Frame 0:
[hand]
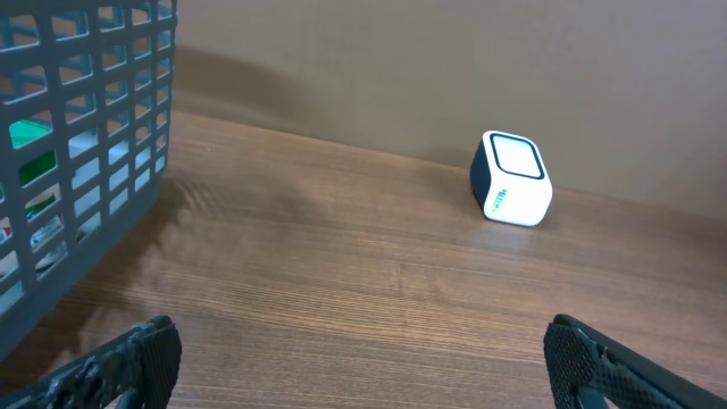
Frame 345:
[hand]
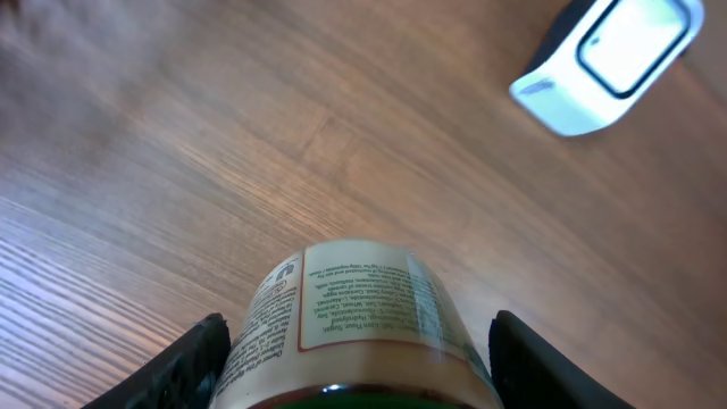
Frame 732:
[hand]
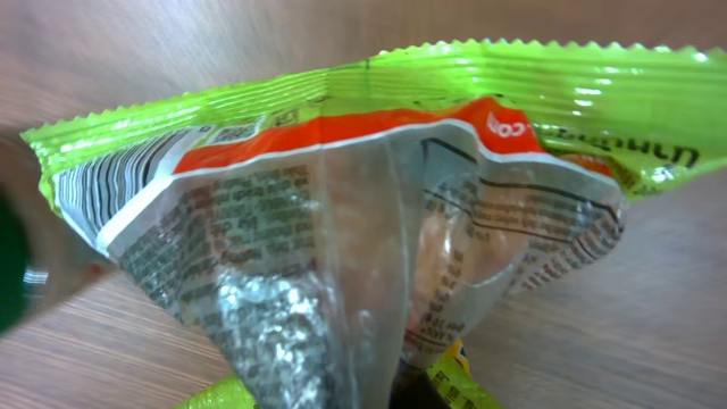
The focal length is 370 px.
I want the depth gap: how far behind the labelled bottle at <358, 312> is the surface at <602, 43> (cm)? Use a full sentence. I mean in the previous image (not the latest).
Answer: The surface at <602, 43> is more remote from the camera than the labelled bottle at <358, 312> by 23.2cm.
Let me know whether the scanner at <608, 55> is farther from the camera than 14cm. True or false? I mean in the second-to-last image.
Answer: True.
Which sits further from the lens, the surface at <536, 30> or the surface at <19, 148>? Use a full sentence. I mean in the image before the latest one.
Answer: Of the surface at <19, 148> and the surface at <536, 30>, the more distant from the viewpoint is the surface at <536, 30>.
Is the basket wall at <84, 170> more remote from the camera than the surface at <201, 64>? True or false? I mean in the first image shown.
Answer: False.
